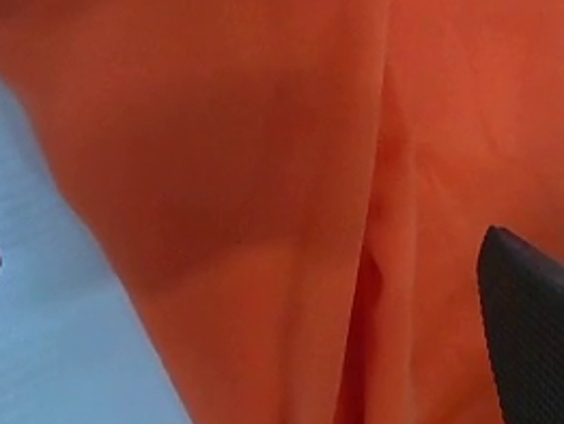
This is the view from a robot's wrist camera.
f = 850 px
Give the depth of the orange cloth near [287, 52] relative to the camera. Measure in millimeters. 227mm.
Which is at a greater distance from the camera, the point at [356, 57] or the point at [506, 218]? The point at [506, 218].
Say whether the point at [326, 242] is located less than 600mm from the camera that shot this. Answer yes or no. Yes.
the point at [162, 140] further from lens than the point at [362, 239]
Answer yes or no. No.
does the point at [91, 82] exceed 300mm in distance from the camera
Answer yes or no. No.
